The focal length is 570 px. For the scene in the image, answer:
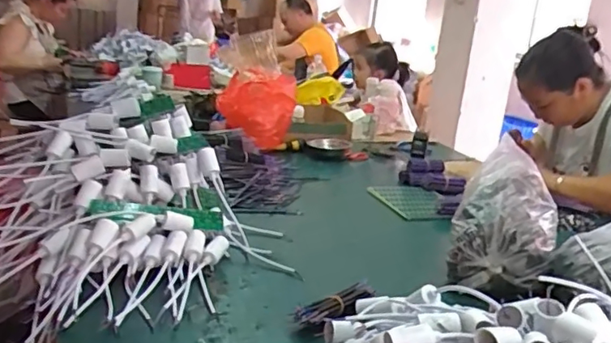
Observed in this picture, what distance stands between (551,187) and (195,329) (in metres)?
1.067

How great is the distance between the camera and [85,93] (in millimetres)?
2323

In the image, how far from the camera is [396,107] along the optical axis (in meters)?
2.185

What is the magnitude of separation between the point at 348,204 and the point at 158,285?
1.955ft

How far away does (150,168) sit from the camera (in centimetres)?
92.3

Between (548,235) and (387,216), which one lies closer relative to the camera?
(548,235)

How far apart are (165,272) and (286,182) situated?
57.4 centimetres

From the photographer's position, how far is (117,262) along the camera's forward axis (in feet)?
2.672

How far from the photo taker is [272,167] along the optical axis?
138.0 centimetres

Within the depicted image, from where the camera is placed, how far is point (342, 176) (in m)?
1.647

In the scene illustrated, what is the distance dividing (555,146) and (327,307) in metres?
1.117

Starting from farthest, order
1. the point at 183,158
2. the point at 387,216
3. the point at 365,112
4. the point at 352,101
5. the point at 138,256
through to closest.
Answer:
the point at 352,101
the point at 365,112
the point at 387,216
the point at 183,158
the point at 138,256

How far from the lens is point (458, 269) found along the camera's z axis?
2.907 feet

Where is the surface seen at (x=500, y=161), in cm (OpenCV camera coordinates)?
(33.2, -1.7, 96.8)

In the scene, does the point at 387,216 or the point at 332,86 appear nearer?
the point at 387,216

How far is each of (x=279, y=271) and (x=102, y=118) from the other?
39.9 centimetres

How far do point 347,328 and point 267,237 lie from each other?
0.386 meters

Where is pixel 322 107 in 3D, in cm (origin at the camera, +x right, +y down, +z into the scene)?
(6.0, -23.3, 205.2)

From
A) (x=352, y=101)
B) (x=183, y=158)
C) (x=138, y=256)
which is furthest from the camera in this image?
(x=352, y=101)

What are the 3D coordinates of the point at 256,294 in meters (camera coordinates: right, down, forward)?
(-0.071, 0.180, 0.828)

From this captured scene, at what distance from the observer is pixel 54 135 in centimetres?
96.6

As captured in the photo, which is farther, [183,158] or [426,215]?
[426,215]

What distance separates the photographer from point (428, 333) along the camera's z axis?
0.538 meters
